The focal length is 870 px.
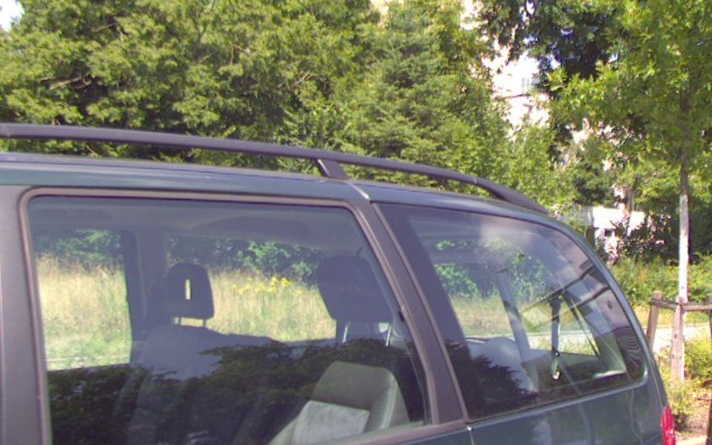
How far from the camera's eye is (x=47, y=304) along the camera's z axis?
1.57 meters

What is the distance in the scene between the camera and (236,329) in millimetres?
2755

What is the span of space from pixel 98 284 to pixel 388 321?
7.24ft

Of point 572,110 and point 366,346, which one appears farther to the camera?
point 572,110

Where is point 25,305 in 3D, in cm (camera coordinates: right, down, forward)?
(-62, 15, 167)

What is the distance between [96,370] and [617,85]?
684 centimetres

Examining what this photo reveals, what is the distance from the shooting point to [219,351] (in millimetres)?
3395

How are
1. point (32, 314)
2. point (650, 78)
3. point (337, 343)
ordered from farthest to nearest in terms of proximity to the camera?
point (650, 78) > point (337, 343) > point (32, 314)

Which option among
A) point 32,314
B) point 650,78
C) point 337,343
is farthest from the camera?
point 650,78

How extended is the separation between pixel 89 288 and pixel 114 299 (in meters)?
0.09

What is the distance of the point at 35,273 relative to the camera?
1.60m

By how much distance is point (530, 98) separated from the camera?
9.18 meters

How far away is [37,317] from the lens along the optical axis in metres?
1.69

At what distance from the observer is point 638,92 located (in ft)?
28.4

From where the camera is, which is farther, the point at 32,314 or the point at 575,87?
the point at 575,87

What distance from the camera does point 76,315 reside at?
67.9 inches

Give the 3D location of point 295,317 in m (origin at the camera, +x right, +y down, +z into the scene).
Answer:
(-0.15, 0.23, 2.20)

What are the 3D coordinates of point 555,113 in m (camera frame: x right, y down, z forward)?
(2.09, -1.09, 9.10)

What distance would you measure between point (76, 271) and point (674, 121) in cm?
812

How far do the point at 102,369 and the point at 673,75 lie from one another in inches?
267

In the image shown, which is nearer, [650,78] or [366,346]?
[366,346]

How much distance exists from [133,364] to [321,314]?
121 centimetres

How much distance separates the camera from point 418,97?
68.0 ft
